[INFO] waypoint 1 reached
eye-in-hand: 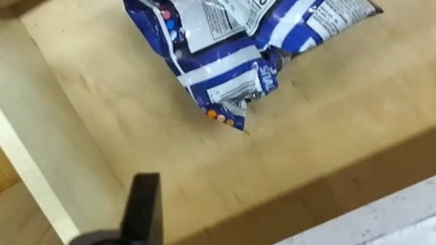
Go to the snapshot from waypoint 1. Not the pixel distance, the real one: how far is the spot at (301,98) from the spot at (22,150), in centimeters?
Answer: 18.9 centimetres.
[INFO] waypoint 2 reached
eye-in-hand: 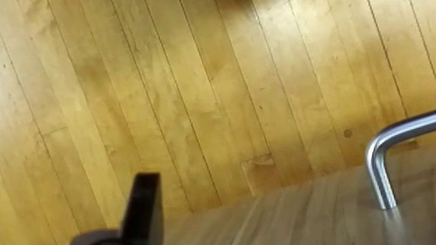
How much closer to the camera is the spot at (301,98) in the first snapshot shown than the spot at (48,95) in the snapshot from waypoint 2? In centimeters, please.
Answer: 68.6 centimetres.
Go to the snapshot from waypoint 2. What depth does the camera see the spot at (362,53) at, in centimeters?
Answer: 92.9 centimetres.
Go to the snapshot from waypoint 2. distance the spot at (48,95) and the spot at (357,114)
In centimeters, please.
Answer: 57.3 centimetres.
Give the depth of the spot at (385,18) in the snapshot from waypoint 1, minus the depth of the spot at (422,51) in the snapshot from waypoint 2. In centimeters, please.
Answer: -53.0 centimetres.
